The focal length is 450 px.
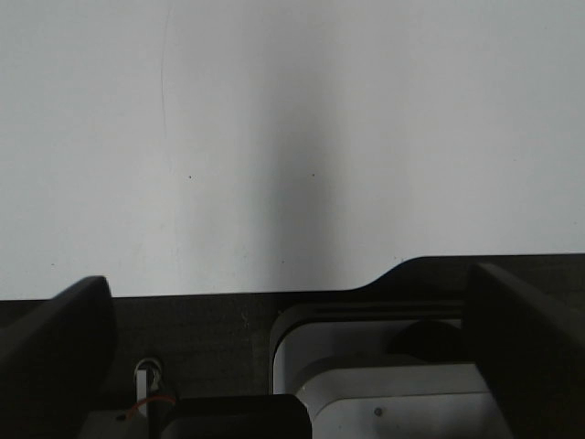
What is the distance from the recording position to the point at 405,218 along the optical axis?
331 millimetres

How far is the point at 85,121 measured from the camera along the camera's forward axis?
30.9 centimetres

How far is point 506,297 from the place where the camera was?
10.0 centimetres

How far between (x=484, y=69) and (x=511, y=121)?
0.044m

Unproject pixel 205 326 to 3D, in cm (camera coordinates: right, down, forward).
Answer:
(-20.5, 30.3, 108.4)

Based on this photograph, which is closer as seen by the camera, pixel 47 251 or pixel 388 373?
pixel 47 251

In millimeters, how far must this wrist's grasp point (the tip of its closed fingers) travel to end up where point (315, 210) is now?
206

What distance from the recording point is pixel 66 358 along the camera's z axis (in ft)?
0.319

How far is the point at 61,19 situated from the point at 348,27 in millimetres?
198

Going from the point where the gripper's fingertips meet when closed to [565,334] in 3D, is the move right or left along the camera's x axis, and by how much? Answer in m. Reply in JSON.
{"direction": "right", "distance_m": 0.051}

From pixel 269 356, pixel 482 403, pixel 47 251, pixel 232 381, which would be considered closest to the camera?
pixel 47 251

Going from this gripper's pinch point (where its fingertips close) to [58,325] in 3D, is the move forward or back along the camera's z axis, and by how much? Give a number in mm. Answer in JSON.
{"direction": "back", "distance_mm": 26}

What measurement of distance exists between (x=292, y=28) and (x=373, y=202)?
138mm

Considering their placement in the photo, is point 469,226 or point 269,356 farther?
point 269,356

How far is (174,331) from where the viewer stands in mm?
1081

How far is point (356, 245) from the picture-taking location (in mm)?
327

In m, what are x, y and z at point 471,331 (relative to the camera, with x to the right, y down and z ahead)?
(0.047, 0.034, 0.119)

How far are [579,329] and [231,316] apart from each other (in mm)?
1051

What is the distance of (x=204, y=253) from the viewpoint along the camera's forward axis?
0.316m

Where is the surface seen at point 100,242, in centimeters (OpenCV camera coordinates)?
(-13.0, 3.0, 31.0)

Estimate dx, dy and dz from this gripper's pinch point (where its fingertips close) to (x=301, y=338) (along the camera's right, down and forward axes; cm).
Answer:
(2.1, 24.7, 78.4)

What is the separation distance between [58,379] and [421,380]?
56.2cm

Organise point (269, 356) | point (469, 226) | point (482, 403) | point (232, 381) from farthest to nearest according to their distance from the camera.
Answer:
point (232, 381), point (269, 356), point (482, 403), point (469, 226)

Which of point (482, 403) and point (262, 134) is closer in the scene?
point (262, 134)

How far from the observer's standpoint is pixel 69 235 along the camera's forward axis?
309mm

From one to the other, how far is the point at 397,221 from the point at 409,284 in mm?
753

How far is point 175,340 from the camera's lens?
108.4 centimetres
